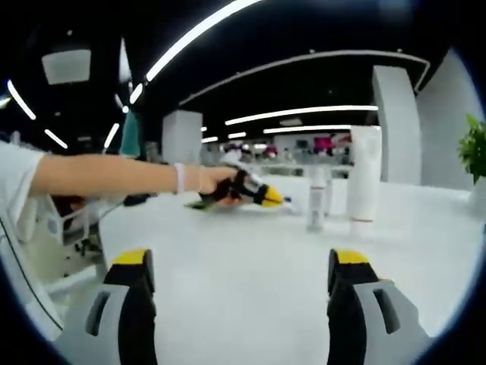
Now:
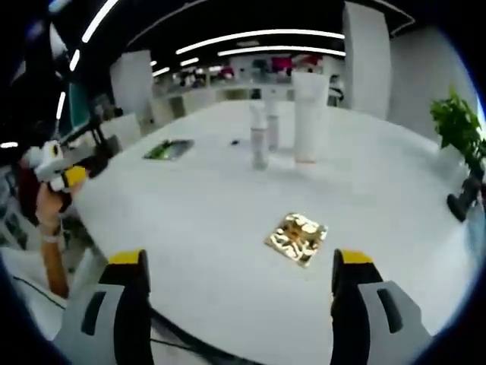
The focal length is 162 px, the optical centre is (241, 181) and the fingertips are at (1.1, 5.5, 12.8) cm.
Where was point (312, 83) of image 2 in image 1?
[368, 135]
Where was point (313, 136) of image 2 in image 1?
[371, 191]
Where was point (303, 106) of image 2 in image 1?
[362, 159]
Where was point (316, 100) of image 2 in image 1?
[373, 153]
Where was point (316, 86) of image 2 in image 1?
[372, 138]
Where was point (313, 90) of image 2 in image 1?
[369, 142]
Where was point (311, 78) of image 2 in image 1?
[367, 130]
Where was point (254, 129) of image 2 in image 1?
[313, 188]
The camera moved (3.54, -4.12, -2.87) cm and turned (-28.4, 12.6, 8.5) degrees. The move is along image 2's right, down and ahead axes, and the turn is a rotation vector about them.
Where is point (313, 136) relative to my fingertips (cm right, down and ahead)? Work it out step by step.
Same point in image 1: (371, 191)
Lens distortion: too large to triangulate
Estimated depth ≈ 24.0 cm
Right of the camera ≈ 11.7 cm
Down from the camera ≈ -7.4 cm
Offset = (right, down, depth) − fingertips = (11.7, -7.4, 24.0) − (1.1, 5.5, 12.8) = (10.6, -12.9, 11.2) cm
Would the fingertips close on that exact spot? no
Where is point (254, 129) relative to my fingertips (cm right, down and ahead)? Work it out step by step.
Same point in image 1: (313, 188)
Lens distortion: small
Without the rotation = (313, 188) rotated by (28.4, -12.6, -8.5) degrees = (273, 96)
Shift in y = 96 − 129 = -33 px
Pixels from centre = 96 − 181 = -85 px
Depth = (focal length × move down − pixels from centre × move ahead) / shift = (162 × (-4.12) − (-85) × (-2.87)) / (-33) = (-667.44 − 243.95) / (-33) = -911.39 / (-33) = 27.6 cm
Right of the camera ≈ 2.1 cm
Down from the camera ≈ -9.2 cm
Offset = (right, down, depth) − fingertips = (2.1, -9.2, 27.6) − (1.1, 5.5, 12.8) = (1.0, -14.7, 14.8) cm
Would the fingertips close on that exact spot? no
